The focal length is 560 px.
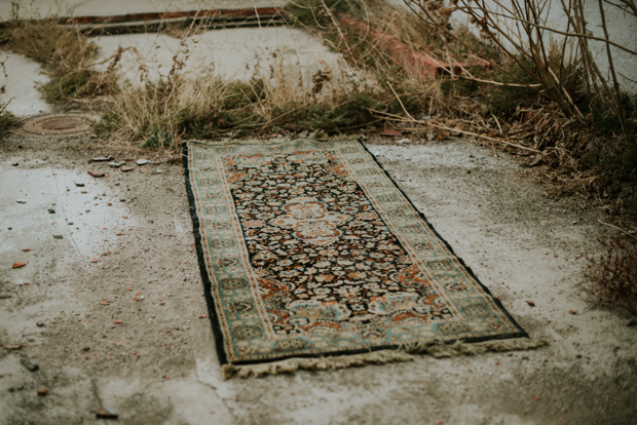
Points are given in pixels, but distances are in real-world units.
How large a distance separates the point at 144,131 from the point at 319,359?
3.35 metres

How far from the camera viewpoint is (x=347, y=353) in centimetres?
258

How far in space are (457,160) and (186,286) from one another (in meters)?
2.73

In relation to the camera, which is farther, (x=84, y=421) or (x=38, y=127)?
(x=38, y=127)

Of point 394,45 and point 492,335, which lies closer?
point 492,335

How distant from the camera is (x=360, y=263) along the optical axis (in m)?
3.32

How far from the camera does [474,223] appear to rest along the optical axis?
12.5ft

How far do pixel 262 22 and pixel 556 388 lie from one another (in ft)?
25.6

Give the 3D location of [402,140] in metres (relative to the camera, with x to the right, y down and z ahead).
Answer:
(0.79, -0.68, 5.26)

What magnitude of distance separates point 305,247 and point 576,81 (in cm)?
309

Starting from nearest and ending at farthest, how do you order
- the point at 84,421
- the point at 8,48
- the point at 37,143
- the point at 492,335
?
the point at 84,421, the point at 492,335, the point at 37,143, the point at 8,48

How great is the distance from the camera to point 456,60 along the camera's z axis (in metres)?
6.11

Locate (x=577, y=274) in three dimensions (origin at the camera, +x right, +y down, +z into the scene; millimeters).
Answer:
(1489, 357, 3217)

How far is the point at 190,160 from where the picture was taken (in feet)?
15.5

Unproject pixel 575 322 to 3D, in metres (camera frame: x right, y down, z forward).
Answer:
(1.30, 0.56, 2.83)

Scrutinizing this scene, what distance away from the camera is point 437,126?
17.4 feet

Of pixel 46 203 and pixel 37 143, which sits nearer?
pixel 46 203

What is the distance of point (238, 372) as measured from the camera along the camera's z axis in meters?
2.45

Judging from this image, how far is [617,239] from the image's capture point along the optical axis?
321 centimetres

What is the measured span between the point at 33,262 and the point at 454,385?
2.44 m

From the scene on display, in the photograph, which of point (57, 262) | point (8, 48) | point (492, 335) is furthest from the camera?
point (8, 48)

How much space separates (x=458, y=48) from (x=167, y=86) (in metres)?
3.16

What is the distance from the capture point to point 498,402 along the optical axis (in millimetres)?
2346
